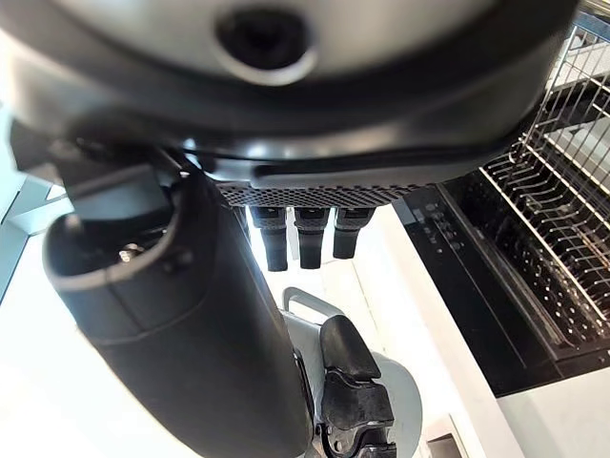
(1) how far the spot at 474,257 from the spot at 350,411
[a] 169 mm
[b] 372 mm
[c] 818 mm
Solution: b
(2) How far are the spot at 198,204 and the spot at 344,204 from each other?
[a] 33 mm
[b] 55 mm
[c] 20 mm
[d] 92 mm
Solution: b
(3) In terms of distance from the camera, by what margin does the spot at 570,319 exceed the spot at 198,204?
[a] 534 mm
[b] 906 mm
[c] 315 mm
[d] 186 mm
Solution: c
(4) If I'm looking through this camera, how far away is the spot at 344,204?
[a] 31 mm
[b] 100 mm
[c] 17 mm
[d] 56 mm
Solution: b
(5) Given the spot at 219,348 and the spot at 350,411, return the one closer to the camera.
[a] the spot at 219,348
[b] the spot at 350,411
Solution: a
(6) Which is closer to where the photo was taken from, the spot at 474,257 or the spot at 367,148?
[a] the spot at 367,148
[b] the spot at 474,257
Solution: a
